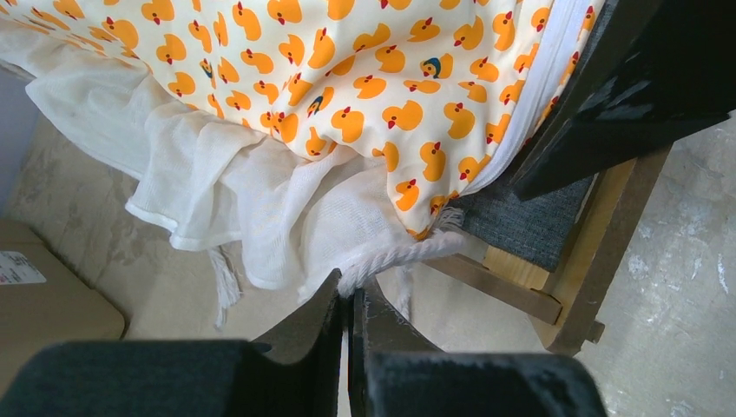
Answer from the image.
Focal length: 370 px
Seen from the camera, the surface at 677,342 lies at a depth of 9 inches.
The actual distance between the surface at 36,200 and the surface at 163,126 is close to 13 inches.
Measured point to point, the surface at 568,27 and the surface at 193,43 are 7 inches apart.
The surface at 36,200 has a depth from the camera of 16 inches.
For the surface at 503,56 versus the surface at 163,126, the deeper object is the surface at 163,126.
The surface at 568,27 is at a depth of 6 inches.
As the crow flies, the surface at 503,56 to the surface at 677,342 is 8 inches.
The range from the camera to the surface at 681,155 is 9 inches.
